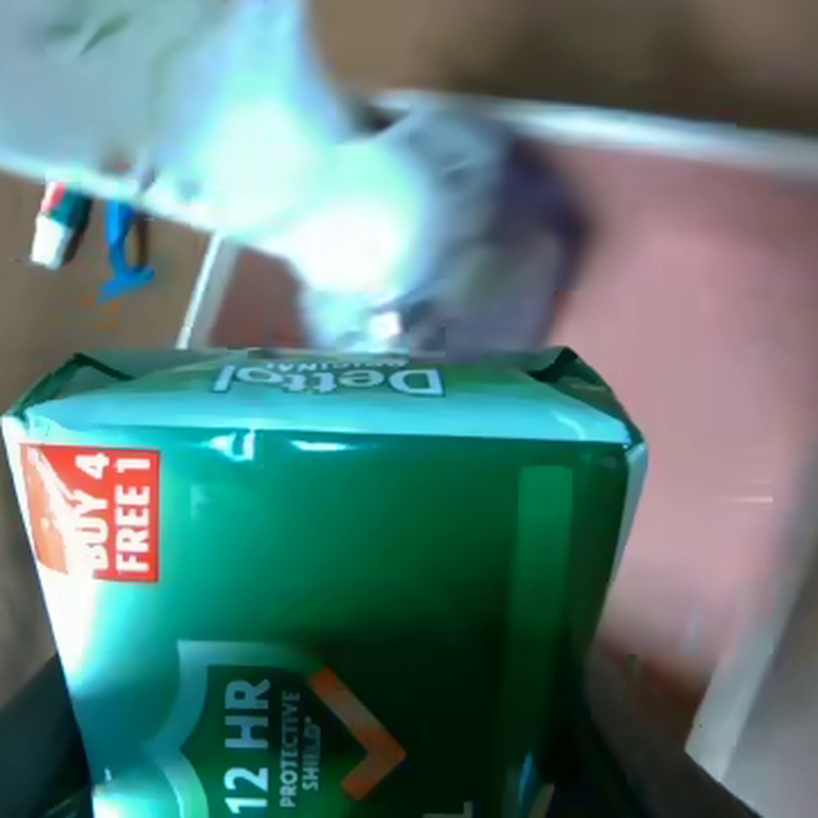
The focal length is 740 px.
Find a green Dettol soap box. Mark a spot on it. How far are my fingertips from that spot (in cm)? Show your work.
Where the fingertips would meet: at (327, 676), depth ~ 9.5 cm
Green Dettol soap box: at (328, 523), depth ~ 6.1 cm
Ahead = object depth - fingertip depth = 6.1 - 9.5 = -3.4 cm
Right of the fingertips ~ 0.0 cm
Down from the fingertips ~ -2.5 cm
Total distance = sqrt(ahead**2 + right**2 + down**2) = sqrt((-3.4)**2 + 0.0**2 + (-2.5)**2) = 4.2 cm
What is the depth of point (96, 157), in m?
0.158
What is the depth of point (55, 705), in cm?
6.7
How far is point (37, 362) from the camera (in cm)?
43.8
